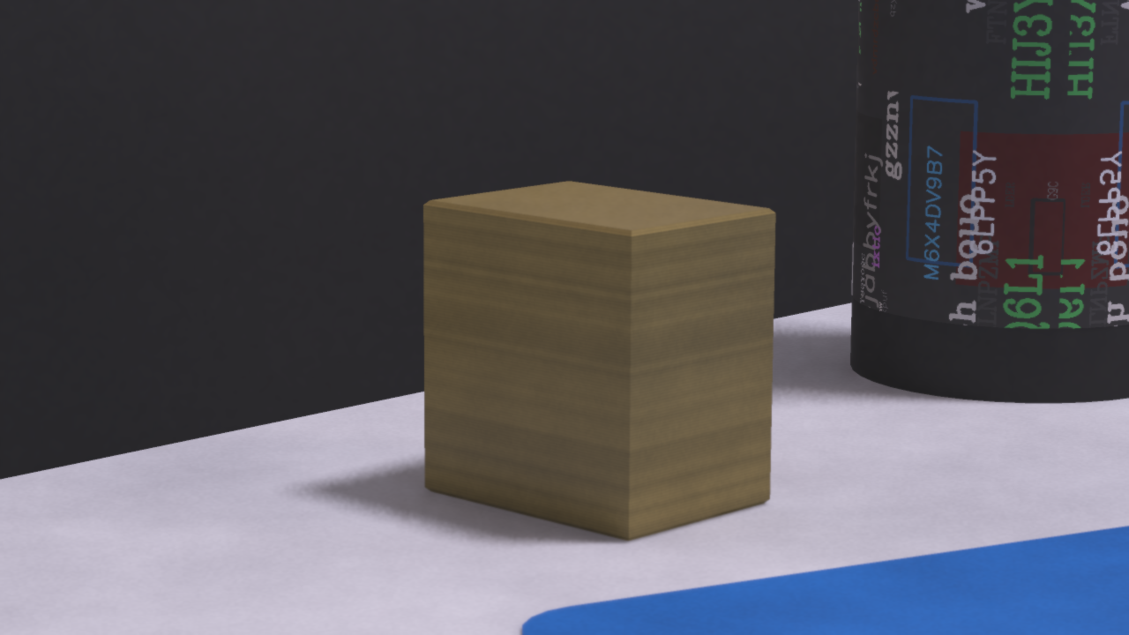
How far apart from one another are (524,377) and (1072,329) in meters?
0.140

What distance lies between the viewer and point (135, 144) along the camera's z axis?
2.349 feet

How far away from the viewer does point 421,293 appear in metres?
0.797

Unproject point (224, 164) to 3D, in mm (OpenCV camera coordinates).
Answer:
(-89, -40, 738)

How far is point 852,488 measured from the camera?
48.6 centimetres

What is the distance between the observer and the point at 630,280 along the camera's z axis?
442 millimetres

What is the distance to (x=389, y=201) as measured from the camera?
2.571 ft

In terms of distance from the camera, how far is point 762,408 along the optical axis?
470 millimetres

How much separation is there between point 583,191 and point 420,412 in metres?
0.078

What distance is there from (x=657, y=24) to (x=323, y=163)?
140 mm

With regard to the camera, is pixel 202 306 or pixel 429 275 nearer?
pixel 429 275

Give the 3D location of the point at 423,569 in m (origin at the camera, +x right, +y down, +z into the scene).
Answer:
(-0.022, 0.039, 0.434)

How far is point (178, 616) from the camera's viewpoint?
40.9cm

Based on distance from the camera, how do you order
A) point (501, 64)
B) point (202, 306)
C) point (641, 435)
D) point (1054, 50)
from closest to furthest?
point (641, 435) < point (1054, 50) < point (202, 306) < point (501, 64)

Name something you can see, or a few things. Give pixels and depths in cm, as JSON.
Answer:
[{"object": "block", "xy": [599, 354], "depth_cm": 44.9}]

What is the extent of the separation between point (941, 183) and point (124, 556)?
192 mm

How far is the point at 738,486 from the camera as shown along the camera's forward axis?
46.8 cm

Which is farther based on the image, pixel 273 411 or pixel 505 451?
pixel 273 411
